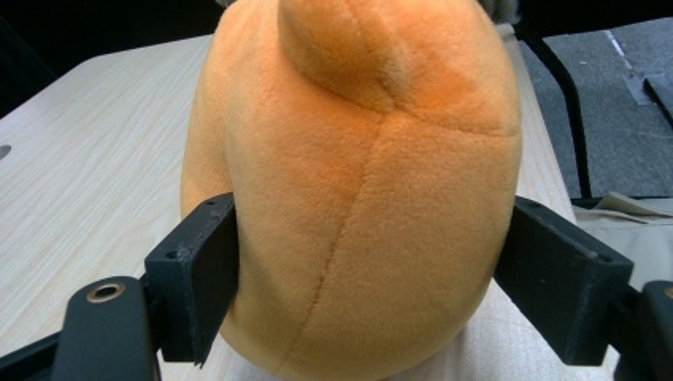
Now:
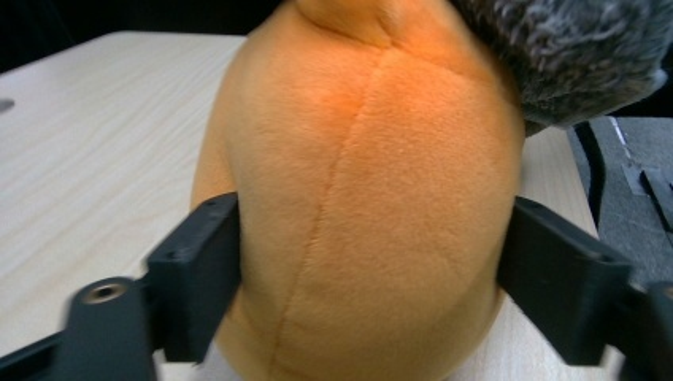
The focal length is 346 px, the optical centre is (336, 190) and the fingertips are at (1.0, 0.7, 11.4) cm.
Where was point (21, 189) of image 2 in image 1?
[33, 222]
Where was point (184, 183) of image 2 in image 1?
[174, 185]
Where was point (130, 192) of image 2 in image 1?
[128, 204]
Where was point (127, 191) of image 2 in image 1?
[125, 204]
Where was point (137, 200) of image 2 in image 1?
[134, 210]
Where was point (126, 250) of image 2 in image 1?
[132, 255]
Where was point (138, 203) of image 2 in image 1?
[136, 213]
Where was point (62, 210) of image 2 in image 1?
[72, 232]
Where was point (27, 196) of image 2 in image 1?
[40, 226]
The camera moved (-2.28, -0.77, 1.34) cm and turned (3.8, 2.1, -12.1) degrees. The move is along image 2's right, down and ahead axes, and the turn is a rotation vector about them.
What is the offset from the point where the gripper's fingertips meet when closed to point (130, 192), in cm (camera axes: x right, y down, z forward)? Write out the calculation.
Same point in image 1: (128, 204)
Lens distortion: small, but the point shifts too little to triangulate reliably
Depth ≈ 22.4 cm
Right of the camera = (x - centre x) · depth / focal length = (130 - 336) · 22.4 / 346 = -13.3 cm
Down from the camera = (y - centre y) · depth / focal length = (192 - 190) · 22.4 / 346 = 0.1 cm
Offset = (right, down, depth) - fingertips = (-13.3, 0.1, 22.4) - (1.0, 0.7, 11.4) = (-14.3, -0.6, 11.0) cm
Between the fingers? no
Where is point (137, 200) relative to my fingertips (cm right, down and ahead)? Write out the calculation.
Same point in image 1: (134, 210)
Lens distortion: small
Corrected for the turn = (134, 210) rotated by (-3.8, -2.1, 12.1) degrees = (114, 188)
Disparity in x = 114 - 137 = -23 px
Pixels from centre = 114 - 336 = -222 px
Depth = (focal length · move right - pixels from centre · move ahead) / disparity = (346 · (-2.28) - (-222) · 1.34) / (-23) = (-788.88 - (-297.48)) / (-23) = -491.4 / (-23) = 21.4 cm
Right of the camera = (x - centre x) · depth / focal length = (137 - 336) · 21.4 / 346 = -12.3 cm
Down from the camera = (y - centre y) · depth / focal length = (200 - 190) · 21.4 / 346 = 0.6 cm
Offset = (right, down, depth) - fingertips = (-12.3, 0.6, 21.4) - (1.0, 0.7, 11.4) = (-13.3, -0.1, 10.0) cm
Between the fingers? no
